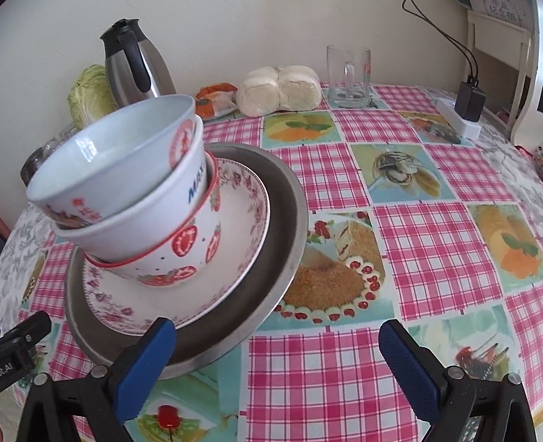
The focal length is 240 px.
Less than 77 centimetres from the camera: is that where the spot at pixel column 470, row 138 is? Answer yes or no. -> yes
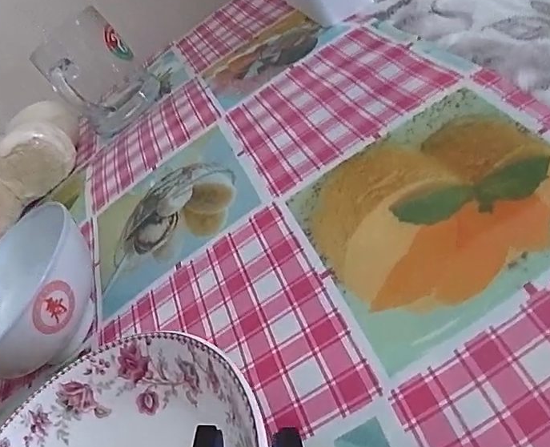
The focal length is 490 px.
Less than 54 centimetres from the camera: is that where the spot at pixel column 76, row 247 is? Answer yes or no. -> yes
